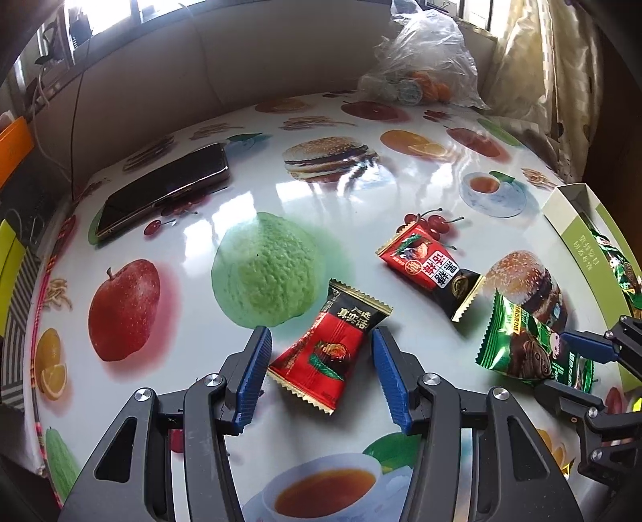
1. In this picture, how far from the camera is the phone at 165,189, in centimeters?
19.7 centimeters.
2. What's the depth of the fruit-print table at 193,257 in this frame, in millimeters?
160 millimeters.
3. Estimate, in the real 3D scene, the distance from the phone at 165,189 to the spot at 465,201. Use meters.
0.281 meters.
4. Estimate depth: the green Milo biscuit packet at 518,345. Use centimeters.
9.9 centimeters.
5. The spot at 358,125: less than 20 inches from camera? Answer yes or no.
Yes.
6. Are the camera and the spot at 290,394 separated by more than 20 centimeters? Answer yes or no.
No.
